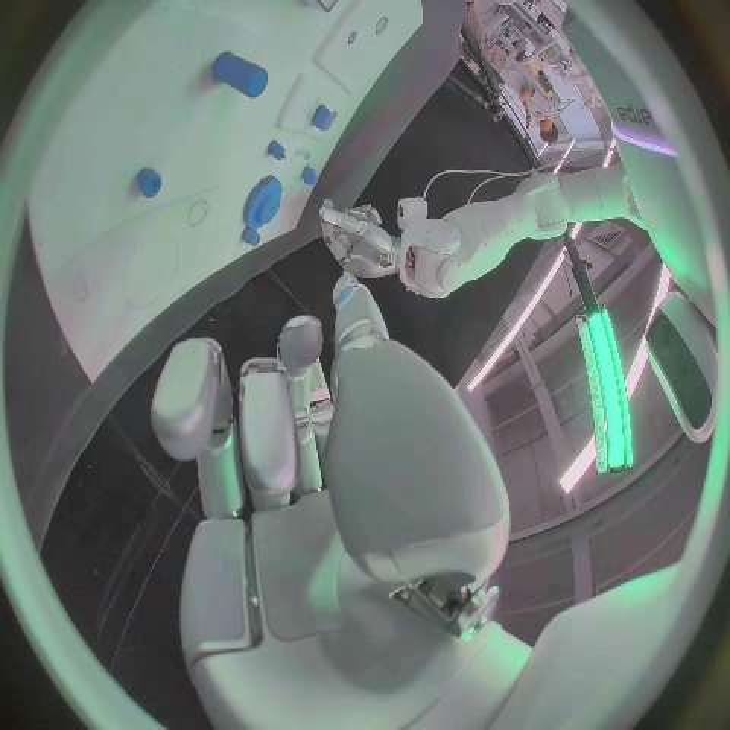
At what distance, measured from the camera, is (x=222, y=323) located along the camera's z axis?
632mm

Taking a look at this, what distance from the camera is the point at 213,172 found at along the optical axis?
0.396 feet

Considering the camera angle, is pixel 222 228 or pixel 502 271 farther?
pixel 502 271

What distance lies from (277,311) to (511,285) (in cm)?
142.6

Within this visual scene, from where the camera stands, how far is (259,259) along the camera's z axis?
331mm

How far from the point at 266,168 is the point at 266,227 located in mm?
104

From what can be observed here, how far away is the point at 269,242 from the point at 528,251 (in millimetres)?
1577

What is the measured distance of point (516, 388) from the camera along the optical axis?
91.97 inches

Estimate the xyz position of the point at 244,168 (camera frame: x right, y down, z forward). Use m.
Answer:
(-0.117, -0.161, 0.153)

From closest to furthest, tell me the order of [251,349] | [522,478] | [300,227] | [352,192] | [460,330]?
[300,227]
[352,192]
[251,349]
[460,330]
[522,478]

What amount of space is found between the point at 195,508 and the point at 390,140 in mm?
1077

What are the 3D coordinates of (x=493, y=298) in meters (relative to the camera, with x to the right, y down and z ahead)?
(0.873, -0.342, 1.137)

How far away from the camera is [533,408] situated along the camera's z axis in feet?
7.020

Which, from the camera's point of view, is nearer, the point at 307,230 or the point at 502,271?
the point at 307,230

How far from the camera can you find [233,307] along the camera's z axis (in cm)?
67.0

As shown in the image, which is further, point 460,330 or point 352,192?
point 460,330

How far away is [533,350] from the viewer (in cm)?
236.3

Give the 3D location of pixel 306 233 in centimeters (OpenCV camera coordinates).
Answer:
(-13.2, -26.7, 47.0)

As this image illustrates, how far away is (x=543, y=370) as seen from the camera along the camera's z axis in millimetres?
2147

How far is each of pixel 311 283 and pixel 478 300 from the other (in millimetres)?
997

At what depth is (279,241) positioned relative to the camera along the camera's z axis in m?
0.361

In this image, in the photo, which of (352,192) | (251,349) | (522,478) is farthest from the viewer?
(522,478)

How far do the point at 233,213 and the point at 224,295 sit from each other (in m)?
0.139
